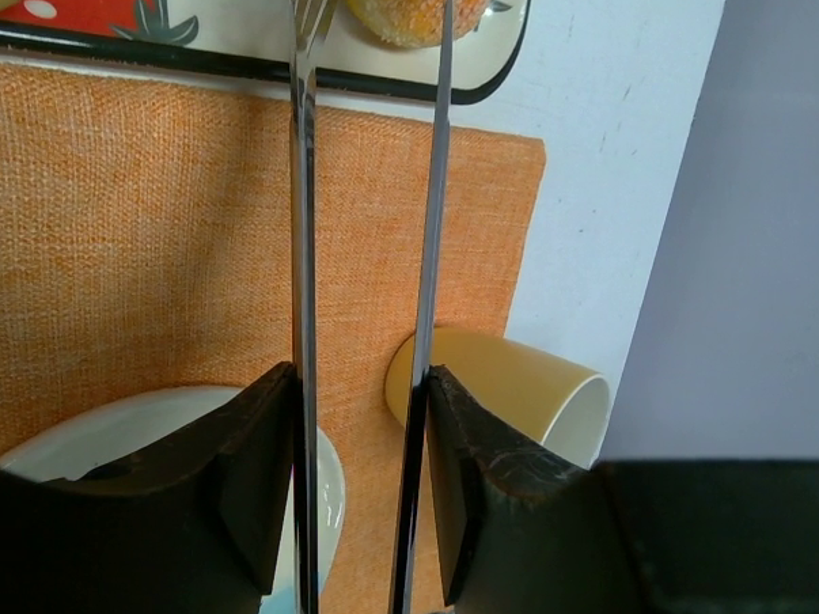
**Question:** fingers to the round orange bun at (405, 12) how far
I need it in cm.
**Answer:** 14.4 centimetres.

**Question:** How far are the pincers' tips from the yellow cup? I need it in cm.
**Answer:** 12.1 centimetres.

